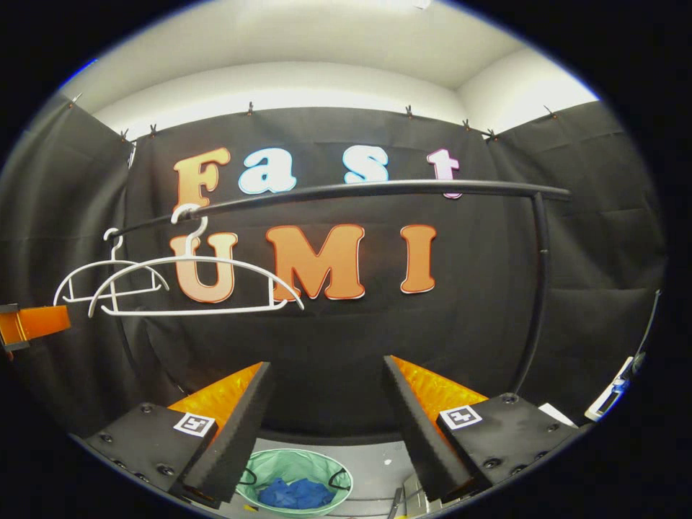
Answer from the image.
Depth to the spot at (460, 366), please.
about 37.7 inches

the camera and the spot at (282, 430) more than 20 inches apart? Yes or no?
yes

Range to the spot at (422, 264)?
about 36.8 inches

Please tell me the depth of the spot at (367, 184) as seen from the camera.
about 9.8 inches

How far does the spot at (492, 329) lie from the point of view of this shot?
about 38.6 inches

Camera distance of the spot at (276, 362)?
about 34.4 inches

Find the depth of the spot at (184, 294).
about 31.6 inches

